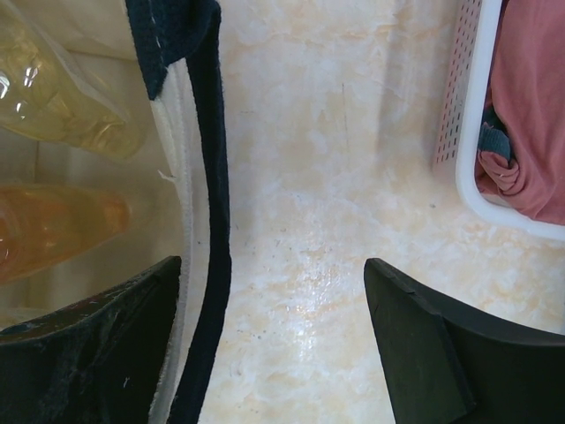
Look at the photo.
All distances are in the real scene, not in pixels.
Measured point to point, the spot at <87, 262> and the spot at <40, 324> are ten inches apart.
Relative to the camera, the spot at <87, 262> sits at a depth of twelve inches.
Of the spot at <305, 170> and the spot at <62, 254>, the more remote from the camera is the spot at <305, 170>.
Measured from the camera, the farther of the spot at <71, 50> and the spot at <40, 324> is the spot at <71, 50>.
The distance between the camera and the spot at <338, 171> comes out to thirteen inches.
The spot at <280, 327> lies at roughly thirteen inches from the camera.
The actual distance between the spot at <280, 327> and the spot at <62, 254> is close to eight inches.
